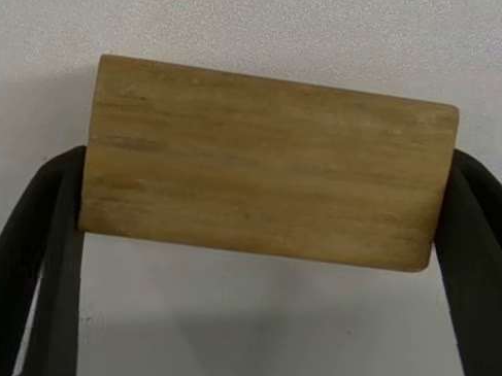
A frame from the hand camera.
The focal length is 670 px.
<question>is the chunky light-wood block thinner than 0.01 m across
[A] No [B] Yes</question>
<answer>[A] No</answer>
<question>What's the biggest dimension of the chunky light-wood block?
[A] 0.03 m [B] 0.06 m</question>
<answer>[B] 0.06 m</answer>
